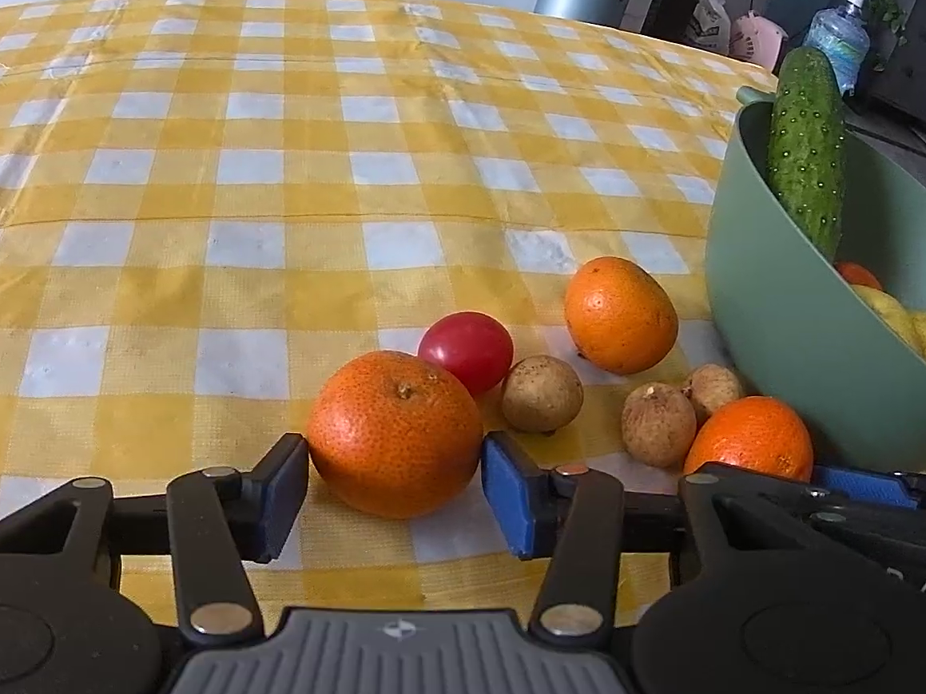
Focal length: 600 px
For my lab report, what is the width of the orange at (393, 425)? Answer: 4.4cm wide.
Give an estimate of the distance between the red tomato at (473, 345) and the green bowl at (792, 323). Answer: Estimated: 11.3cm.
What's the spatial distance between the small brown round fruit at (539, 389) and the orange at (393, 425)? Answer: I'd say 6.1cm.
